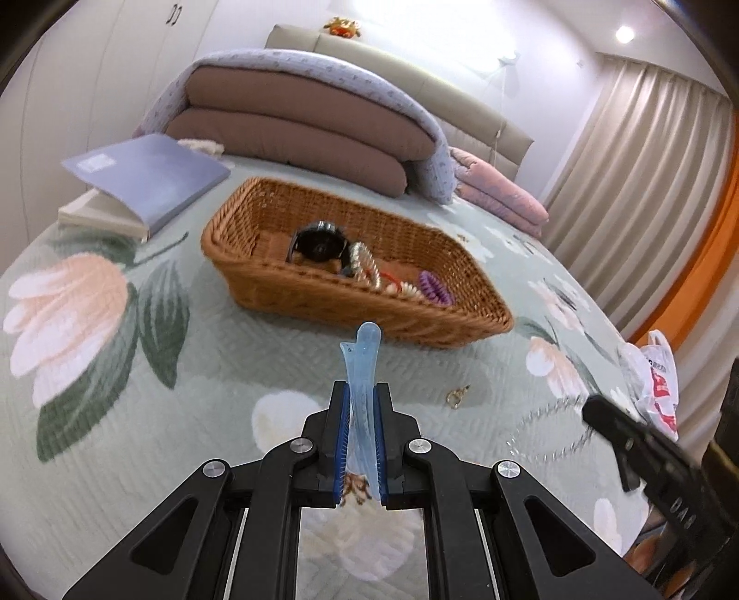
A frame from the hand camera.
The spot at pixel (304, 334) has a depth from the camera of 232 mm.
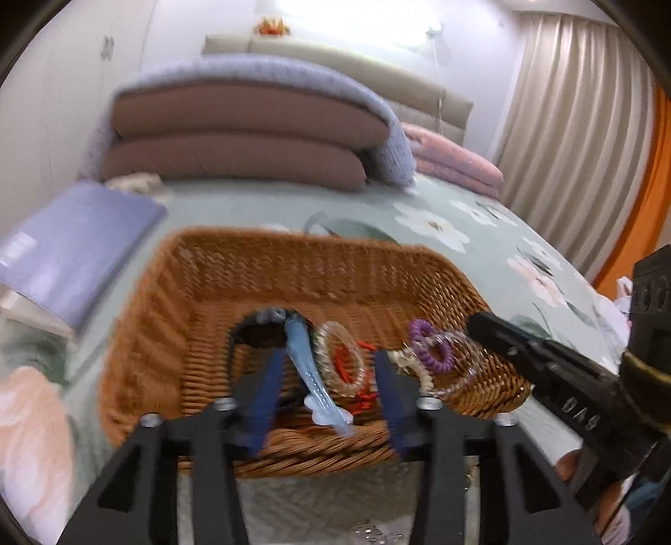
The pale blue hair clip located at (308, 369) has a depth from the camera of 142 mm.
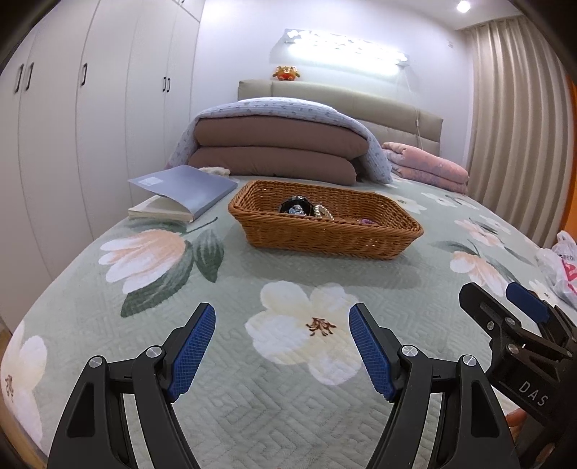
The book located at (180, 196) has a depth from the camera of 396 mm.
